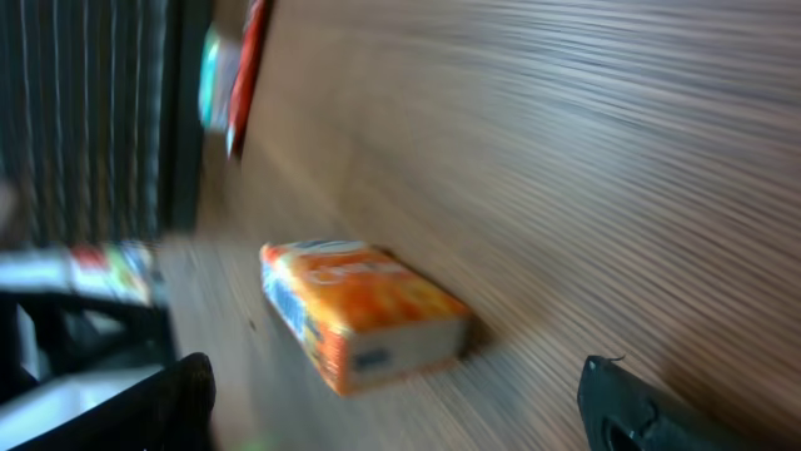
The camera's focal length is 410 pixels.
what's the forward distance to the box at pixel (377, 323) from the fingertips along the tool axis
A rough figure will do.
Around 3 centimetres
